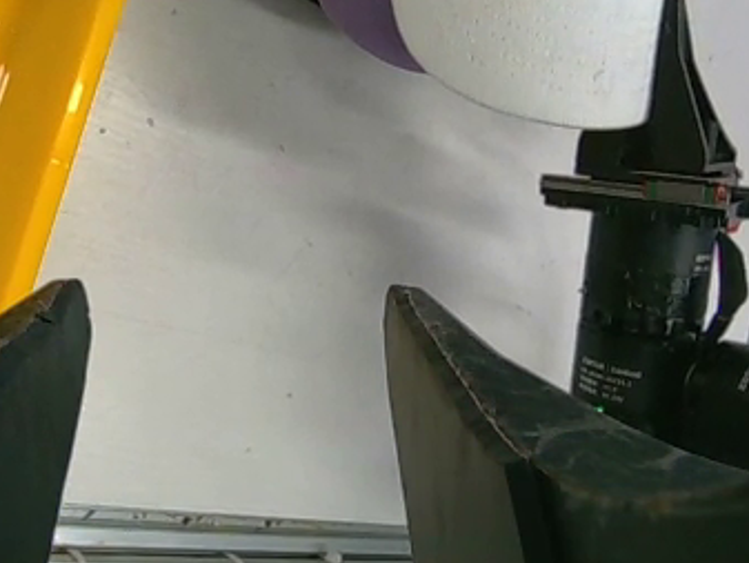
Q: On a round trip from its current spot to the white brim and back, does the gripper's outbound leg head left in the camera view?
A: no
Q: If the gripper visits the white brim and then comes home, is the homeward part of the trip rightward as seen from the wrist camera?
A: no
